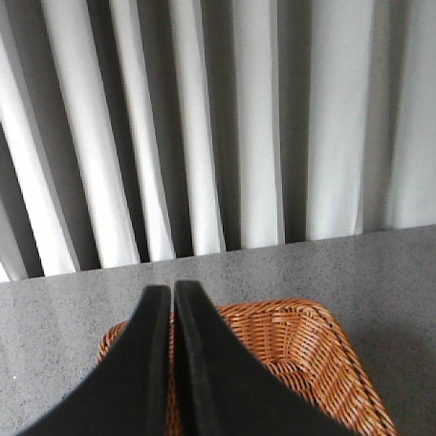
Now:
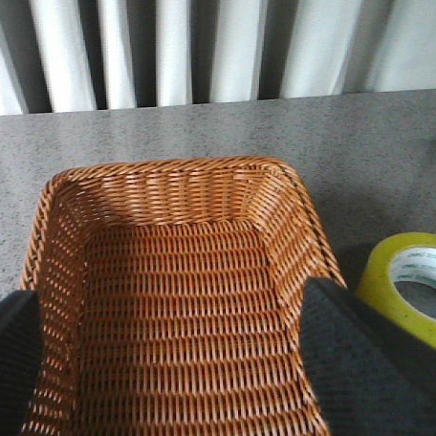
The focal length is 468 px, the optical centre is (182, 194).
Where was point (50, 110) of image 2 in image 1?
[99, 266]
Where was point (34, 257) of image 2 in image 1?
hidden
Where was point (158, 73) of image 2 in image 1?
[194, 226]
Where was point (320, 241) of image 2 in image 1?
[362, 380]
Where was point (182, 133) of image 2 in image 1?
[220, 279]
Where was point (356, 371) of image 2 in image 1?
on the gripper
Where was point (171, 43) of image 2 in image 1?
[204, 201]
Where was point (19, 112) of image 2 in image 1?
[73, 270]
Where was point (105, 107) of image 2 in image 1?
[148, 260]
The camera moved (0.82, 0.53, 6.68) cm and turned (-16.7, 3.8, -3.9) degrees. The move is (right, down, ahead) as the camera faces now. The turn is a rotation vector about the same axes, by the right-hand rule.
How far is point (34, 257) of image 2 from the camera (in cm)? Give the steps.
In image 1: hidden, so can't triangulate
Depth by eye ≈ 37.5 cm
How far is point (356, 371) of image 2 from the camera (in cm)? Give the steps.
In image 1: it moves with the camera, so can't triangulate
Depth by eye ≈ 8.6 cm
